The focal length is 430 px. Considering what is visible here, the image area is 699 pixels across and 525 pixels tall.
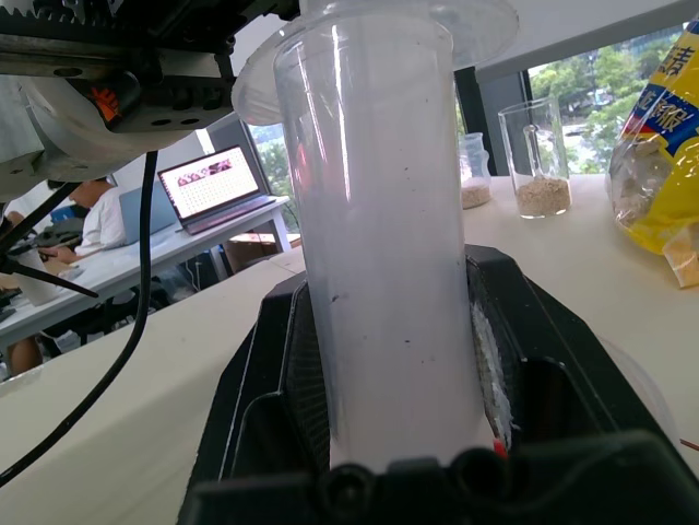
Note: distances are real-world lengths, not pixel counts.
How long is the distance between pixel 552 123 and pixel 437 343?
0.447 m

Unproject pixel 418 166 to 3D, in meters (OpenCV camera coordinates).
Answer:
(0.013, -0.017, 0.077)

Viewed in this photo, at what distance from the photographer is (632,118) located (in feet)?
1.077

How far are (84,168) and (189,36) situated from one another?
117 mm

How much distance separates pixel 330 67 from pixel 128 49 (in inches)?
2.76

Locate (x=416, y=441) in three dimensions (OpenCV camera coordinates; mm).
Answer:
(14, 34, 81)

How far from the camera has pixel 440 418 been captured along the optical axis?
8.0 cm

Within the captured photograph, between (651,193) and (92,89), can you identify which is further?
(651,193)

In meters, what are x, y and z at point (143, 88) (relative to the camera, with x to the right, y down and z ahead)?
(-0.055, -0.047, 0.118)

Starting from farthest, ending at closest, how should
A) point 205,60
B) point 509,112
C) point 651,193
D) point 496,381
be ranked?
point 509,112 > point 651,193 > point 205,60 > point 496,381

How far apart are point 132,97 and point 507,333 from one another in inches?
4.58

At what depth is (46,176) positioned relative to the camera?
203 millimetres

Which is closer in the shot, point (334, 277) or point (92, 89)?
point (334, 277)

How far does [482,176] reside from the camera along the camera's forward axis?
0.583 meters

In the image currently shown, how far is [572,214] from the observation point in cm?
45.1

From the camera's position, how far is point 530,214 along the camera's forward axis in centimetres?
48.0

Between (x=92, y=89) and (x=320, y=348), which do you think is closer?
(x=320, y=348)

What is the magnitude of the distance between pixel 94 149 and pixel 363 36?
14.9 centimetres

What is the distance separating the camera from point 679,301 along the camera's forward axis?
26.2 cm

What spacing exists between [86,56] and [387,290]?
99 millimetres

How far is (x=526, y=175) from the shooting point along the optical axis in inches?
18.60

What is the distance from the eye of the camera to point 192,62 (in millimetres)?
126

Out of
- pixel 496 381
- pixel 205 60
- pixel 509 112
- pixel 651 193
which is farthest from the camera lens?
pixel 509 112
